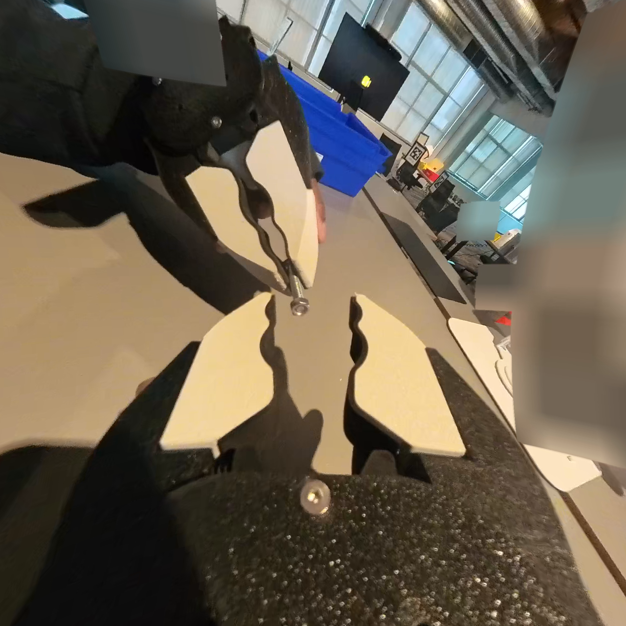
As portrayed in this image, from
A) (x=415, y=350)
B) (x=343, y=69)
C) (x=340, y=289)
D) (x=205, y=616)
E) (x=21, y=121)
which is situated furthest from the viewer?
(x=343, y=69)

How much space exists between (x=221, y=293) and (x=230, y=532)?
0.190 m

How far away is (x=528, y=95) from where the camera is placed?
4980 mm

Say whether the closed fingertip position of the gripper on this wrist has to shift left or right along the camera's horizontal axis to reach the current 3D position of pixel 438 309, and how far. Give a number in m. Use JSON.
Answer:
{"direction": "right", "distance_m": 0.194}

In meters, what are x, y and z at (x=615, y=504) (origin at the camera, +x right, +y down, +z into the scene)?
(0.356, 0.225, 0.309)

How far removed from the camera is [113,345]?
152 mm

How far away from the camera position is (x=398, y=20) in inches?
187.45

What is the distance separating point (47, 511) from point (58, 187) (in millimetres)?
220

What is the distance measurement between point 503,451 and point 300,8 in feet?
23.053

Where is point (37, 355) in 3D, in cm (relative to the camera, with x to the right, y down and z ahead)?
(-13.9, 2.2, 13.2)

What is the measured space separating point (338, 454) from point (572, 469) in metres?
0.318

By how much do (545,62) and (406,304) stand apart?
6.553 meters

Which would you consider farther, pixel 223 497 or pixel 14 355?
pixel 14 355

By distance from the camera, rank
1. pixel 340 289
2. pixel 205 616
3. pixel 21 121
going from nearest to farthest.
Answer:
pixel 205 616 → pixel 21 121 → pixel 340 289

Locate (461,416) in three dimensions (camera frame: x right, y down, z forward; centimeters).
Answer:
(3.8, 2.7, 6.7)

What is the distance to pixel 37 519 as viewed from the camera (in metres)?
0.101

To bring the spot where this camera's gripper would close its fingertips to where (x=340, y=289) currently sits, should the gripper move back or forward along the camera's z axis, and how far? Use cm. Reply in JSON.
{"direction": "forward", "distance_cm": 16.6}

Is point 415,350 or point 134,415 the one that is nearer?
point 134,415

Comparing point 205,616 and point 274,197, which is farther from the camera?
point 274,197

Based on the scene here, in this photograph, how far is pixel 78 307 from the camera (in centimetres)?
15.6

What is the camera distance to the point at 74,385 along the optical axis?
132 mm

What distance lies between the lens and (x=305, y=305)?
14.1 cm

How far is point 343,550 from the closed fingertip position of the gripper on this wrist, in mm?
112

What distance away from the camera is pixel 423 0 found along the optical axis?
4352 millimetres

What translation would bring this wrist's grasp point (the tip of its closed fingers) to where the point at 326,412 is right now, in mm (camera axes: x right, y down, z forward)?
(11, 84, 52)

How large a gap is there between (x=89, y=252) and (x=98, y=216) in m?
0.043

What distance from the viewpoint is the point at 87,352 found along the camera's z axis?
0.472 ft
